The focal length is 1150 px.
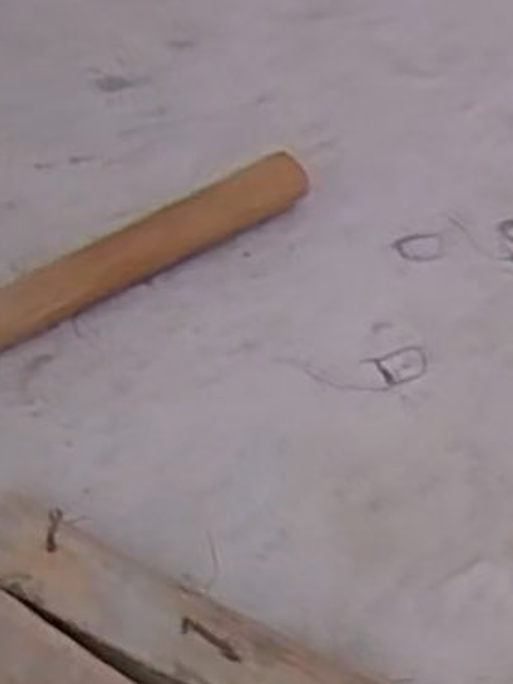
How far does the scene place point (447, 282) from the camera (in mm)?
815

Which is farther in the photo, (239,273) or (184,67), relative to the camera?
(184,67)

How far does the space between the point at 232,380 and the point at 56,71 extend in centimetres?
33.6

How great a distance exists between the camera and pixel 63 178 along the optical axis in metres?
0.87

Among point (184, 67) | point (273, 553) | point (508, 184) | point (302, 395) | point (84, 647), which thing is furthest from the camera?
point (184, 67)

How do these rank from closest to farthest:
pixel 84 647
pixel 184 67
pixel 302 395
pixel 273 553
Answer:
pixel 84 647 → pixel 273 553 → pixel 302 395 → pixel 184 67

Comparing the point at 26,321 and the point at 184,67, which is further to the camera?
the point at 184,67

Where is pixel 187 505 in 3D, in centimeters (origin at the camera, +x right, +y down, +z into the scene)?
(-4.1, 9.7, 68.0)

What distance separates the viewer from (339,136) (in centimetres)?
91.4

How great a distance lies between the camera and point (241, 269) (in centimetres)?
81.1

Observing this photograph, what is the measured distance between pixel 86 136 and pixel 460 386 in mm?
351

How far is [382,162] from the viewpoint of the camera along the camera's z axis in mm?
898

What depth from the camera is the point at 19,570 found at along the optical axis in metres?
0.61

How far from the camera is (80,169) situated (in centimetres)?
87.8

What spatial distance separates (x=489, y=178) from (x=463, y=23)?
199mm

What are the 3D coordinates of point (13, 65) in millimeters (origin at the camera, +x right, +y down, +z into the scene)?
(-191, -216, 950)

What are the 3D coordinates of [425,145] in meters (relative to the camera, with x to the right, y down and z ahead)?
(0.132, -0.152, 0.914)

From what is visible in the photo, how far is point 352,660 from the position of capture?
604 mm

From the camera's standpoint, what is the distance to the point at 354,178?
0.88 m

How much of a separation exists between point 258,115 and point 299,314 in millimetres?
222

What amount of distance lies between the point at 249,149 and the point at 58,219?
0.538 ft

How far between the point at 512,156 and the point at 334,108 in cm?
14.7
